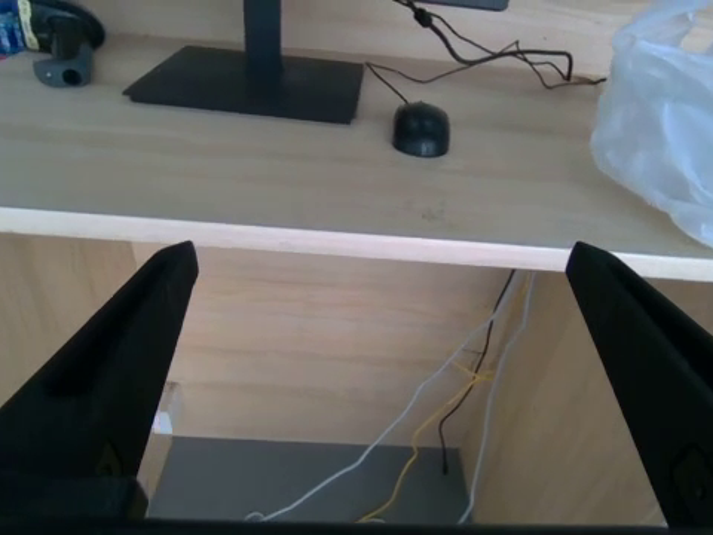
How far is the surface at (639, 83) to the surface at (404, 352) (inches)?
approximately 28.5 inches
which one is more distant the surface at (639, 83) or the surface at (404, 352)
the surface at (404, 352)
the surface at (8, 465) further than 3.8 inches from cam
no
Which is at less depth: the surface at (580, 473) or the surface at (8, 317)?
the surface at (8, 317)
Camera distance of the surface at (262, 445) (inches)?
approximately 45.4 inches
